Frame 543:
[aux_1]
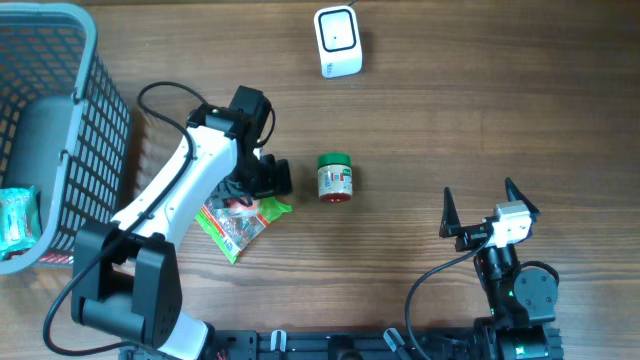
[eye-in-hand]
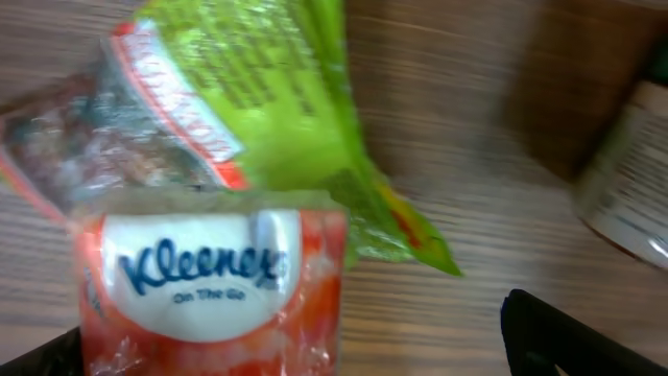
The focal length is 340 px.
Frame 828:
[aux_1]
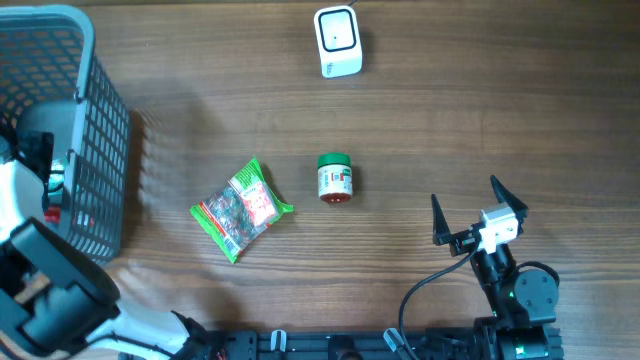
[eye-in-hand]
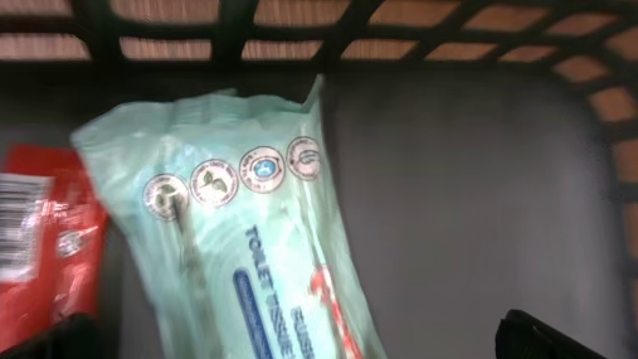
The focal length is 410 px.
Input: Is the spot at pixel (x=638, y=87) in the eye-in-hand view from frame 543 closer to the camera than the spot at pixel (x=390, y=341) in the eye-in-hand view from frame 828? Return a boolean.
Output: true
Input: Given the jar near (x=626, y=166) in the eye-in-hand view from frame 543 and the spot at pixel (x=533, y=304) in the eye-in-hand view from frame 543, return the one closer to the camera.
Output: the spot at pixel (x=533, y=304) in the eye-in-hand view from frame 543
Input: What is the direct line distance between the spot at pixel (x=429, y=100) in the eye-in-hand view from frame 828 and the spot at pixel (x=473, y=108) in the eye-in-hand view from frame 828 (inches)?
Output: 1.0 in
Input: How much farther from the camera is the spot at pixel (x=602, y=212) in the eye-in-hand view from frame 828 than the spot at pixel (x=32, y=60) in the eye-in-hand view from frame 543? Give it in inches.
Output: 3.5 in
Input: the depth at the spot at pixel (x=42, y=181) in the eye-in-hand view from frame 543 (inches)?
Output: 5.8 in
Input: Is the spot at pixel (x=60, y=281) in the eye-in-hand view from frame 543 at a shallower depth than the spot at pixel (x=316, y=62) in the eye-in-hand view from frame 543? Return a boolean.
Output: false
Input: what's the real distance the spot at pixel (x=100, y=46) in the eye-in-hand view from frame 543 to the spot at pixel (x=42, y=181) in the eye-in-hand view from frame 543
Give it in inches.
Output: 2.7 in
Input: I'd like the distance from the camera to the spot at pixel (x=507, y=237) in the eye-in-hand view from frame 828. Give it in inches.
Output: 8.1 in
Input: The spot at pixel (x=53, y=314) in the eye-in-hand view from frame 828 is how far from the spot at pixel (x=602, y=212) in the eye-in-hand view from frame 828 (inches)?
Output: 9.9 in
